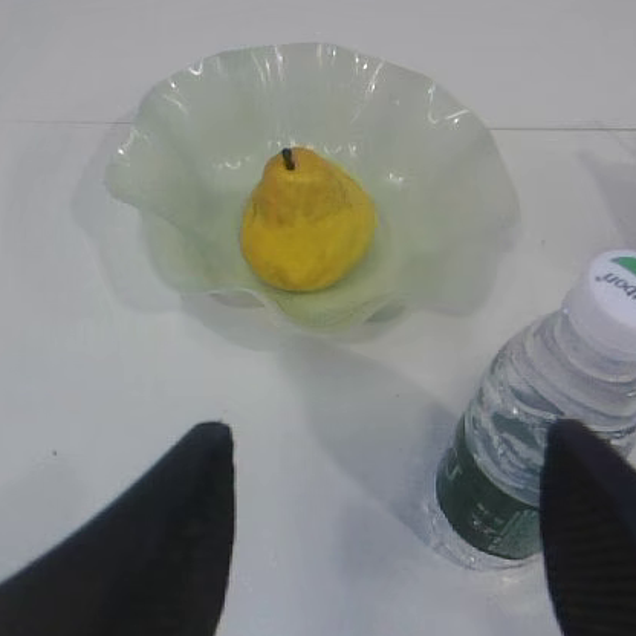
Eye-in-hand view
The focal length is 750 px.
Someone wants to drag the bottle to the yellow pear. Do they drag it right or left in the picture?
Left
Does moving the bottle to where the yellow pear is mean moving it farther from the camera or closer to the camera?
Farther
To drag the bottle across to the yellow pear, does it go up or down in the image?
Up
